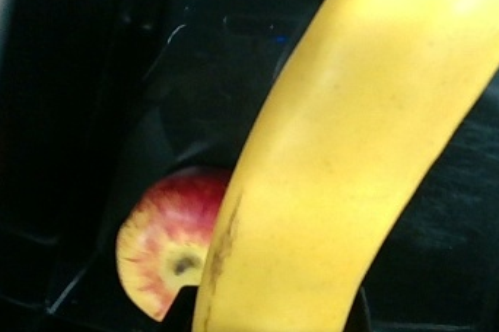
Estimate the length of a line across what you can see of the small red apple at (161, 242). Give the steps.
Physical size ≈ 6.4 cm
Endpoints: (142, 311), (183, 171)
Size in pixels = √((183 − 142)² + (311 − 171)²) = 146 px
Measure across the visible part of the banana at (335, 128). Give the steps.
Physical size ≈ 3.6 cm
Endpoints: (267, 96), (426, 172)
Size in pixels = √((426 − 267)² + (172 − 96)²) = 176 px
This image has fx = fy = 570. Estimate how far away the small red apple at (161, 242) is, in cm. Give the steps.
Distance = focal length × physical size ÷ size in pixels = 570 × 6.4 ÷ 146 = 25.0 cm
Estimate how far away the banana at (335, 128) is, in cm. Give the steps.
Distance = focal length × physical size ÷ size in pixels = 570 × 3.6 ÷ 176 = 11.7 cm
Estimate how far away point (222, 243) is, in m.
0.122
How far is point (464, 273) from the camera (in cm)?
31.9
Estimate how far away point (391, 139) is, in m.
0.109
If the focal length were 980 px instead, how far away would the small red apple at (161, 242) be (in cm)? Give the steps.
Distance = focal length × physical size ÷ size in pixels = 980 × 6.4 ÷ 146 = 43.0 cm
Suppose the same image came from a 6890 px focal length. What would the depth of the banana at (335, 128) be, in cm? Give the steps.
Distance = focal length × physical size ÷ size in pixels = 6890 × 3.6 ÷ 176 = 140.9 cm
